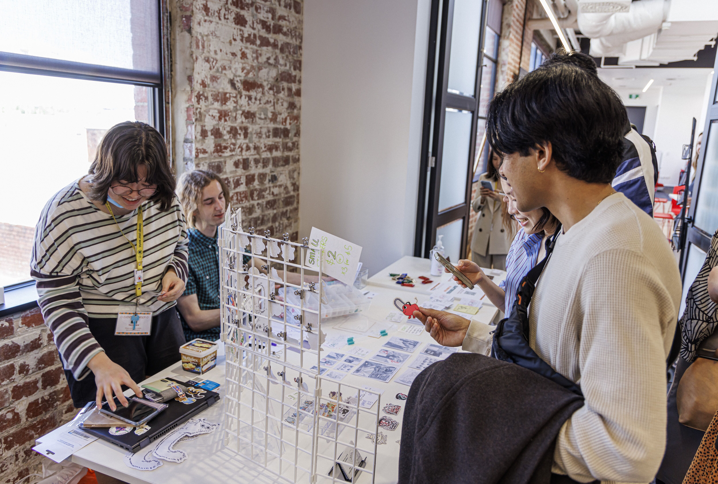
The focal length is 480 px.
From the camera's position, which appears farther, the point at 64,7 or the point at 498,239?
the point at 498,239

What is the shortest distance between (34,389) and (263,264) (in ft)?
5.37

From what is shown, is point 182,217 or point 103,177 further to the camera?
point 182,217

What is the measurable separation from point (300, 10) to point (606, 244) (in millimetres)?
3390

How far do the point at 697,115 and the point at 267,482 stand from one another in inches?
713

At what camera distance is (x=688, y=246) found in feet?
10.8

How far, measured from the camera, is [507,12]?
248 inches

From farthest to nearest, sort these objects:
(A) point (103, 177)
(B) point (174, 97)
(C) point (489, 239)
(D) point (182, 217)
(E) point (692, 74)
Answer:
1. (E) point (692, 74)
2. (C) point (489, 239)
3. (B) point (174, 97)
4. (D) point (182, 217)
5. (A) point (103, 177)

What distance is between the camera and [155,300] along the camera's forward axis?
1.85 meters

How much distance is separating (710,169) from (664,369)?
2.98 metres

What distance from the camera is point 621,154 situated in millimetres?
873

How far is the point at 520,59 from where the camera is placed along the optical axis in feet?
23.2

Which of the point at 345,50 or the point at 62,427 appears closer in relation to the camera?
the point at 62,427

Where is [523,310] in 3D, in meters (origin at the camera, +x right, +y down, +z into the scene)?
(0.33, 0.14, 0.95)

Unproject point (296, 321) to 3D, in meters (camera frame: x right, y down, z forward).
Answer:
(-0.27, 0.34, 2.02)

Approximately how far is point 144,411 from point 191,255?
1003mm

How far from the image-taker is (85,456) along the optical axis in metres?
1.23

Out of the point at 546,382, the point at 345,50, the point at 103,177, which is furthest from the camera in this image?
the point at 345,50

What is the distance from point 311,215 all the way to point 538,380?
10.4 feet

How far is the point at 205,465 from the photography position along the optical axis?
1211 mm

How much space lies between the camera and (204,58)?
108 inches

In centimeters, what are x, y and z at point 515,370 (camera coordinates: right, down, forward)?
(28, 23, 86)

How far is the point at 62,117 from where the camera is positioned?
229 cm
